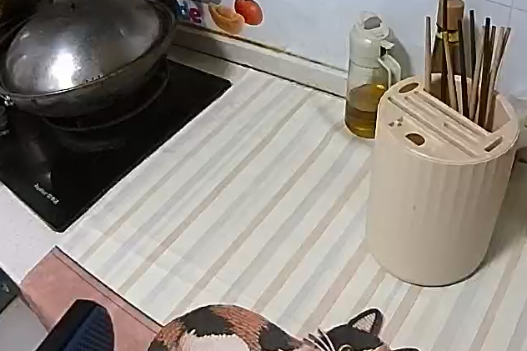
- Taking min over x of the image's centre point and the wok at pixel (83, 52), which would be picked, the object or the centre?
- the object
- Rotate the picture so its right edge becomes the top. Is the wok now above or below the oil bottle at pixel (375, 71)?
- below
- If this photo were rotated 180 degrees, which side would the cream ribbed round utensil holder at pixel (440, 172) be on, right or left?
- left
